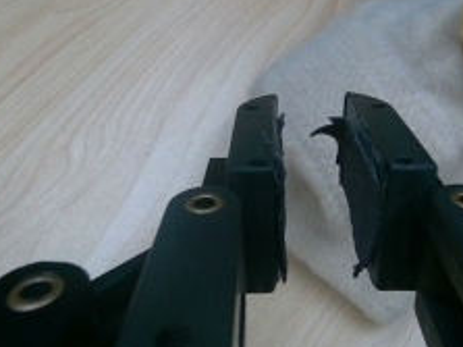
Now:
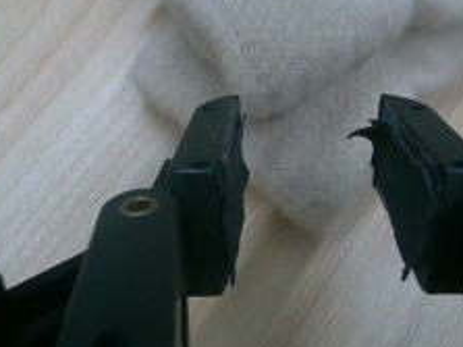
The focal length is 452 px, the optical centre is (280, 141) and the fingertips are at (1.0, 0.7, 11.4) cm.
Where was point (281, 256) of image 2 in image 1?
[361, 343]
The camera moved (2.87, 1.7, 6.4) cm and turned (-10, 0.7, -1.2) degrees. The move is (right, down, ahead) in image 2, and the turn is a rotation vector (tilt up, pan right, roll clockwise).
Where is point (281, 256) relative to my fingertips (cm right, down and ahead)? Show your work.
Match in image 1: (361, 343)
Lens distortion: small
Without the rotation = (361, 343) rotated by (10, -0.7, 1.2) degrees = (348, 256)
Shift in x = 348 − 281 = 67 px
Pixels from centre = 348 − 280 = 68 px
Depth = (focal length × move right − pixels from centre × move ahead) / shift = (452 × 2.87 − 68 × 6.4) / 67 = (1297.24 − 435.2) / 67 = 862.04 / 67 = 12.9 cm
Right of the camera = (x − centre x) × depth / focal length = (281 − 280) × 12.9 / 452 = 0.0 cm
Down from the camera = (y − centre y) × depth / focal length = (256 − 141) × 12.9 / 452 = 3.3 cm
From the fingertips = (right, down, depth) − fingertips = (0.0, 3.3, 12.9) − (1.0, 0.7, 11.4) = (-1.0, 2.6, 1.5) cm
Would closing now pinch that exact spot? no
